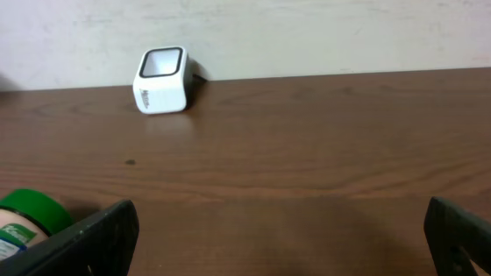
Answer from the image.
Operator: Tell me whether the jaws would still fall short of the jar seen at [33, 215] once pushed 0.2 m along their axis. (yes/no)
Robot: no
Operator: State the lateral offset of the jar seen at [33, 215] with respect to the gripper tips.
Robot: The lateral move that lines the hand up with the jar seen at [33, 215] is 8.5 in to the left.
